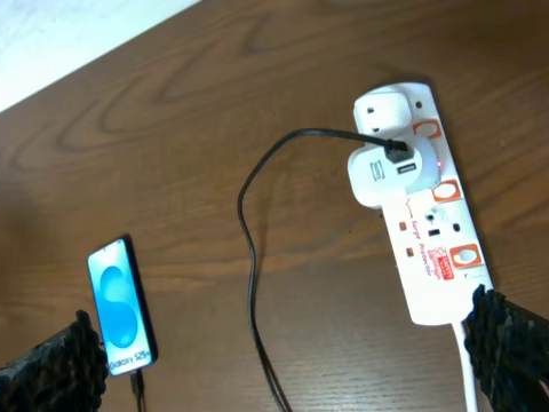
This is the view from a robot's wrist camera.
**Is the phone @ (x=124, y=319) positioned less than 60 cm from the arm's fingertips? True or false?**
True.

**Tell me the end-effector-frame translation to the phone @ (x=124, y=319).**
18.3 cm to the left, 24.5 cm down, 27.9 cm forward.

